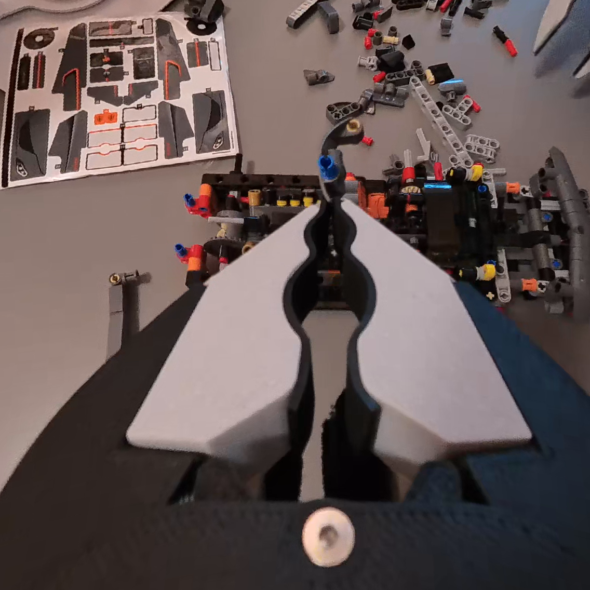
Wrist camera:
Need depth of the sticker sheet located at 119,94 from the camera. ~30.9 cm.
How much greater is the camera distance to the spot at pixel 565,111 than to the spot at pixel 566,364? ~4.6 cm.
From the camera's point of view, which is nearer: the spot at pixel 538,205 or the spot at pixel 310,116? The spot at pixel 538,205.
